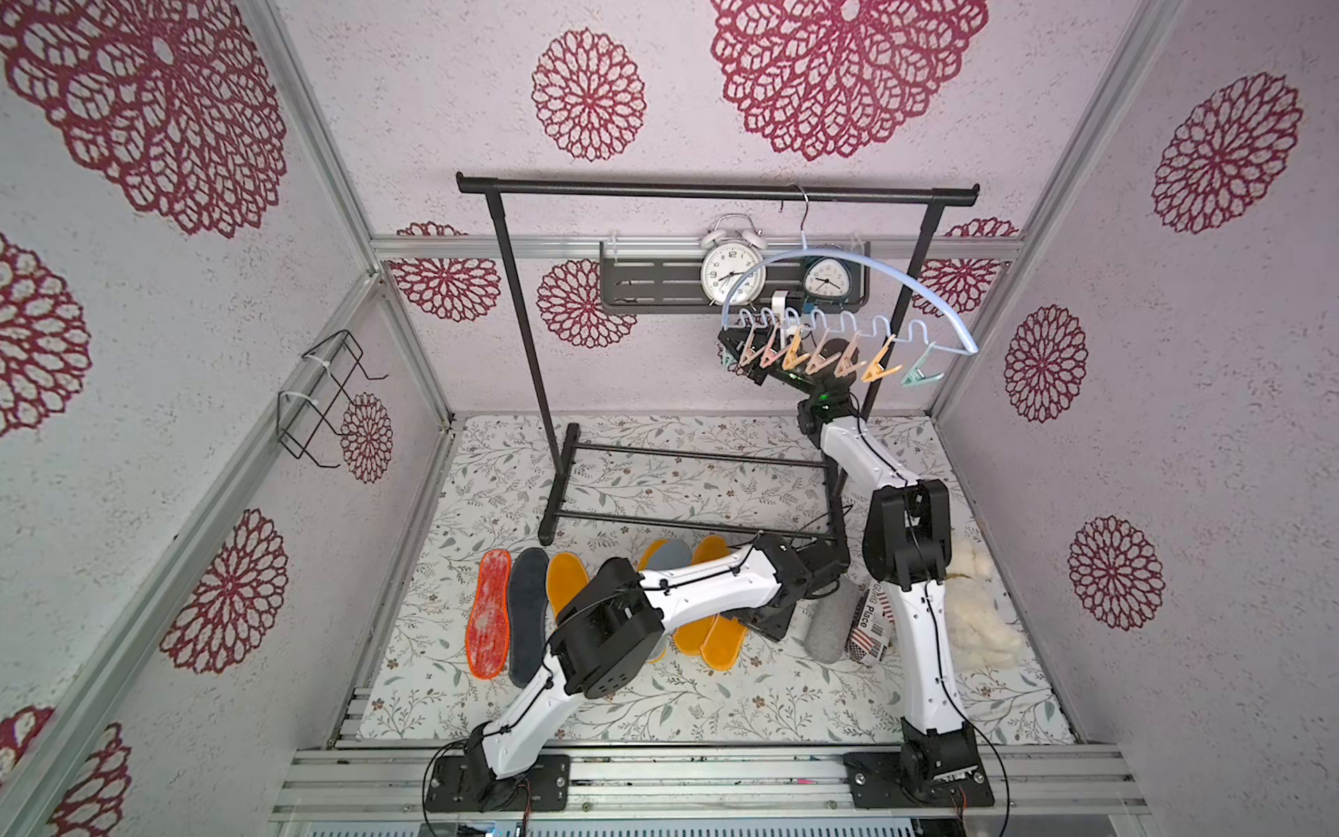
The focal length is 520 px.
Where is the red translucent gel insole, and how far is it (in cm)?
(489, 624), 90.2 cm
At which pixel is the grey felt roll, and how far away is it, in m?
(828, 619), 0.883 m
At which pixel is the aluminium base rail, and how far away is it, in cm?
(374, 771), 77.1 cm
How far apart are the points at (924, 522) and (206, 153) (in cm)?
101.2
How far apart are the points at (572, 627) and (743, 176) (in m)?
0.759
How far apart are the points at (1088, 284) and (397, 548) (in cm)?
133.8
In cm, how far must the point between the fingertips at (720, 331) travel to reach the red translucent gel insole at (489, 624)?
64.1
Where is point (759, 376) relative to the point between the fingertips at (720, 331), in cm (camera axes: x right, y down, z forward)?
6.2, 8.0, -2.6
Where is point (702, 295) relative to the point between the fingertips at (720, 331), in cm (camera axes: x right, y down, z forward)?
-2.5, -8.3, 6.8
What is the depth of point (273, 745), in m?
0.738
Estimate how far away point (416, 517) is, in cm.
110.4
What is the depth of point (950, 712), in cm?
66.0
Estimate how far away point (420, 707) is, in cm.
82.8
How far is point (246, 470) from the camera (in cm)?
65.3
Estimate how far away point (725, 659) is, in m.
0.878
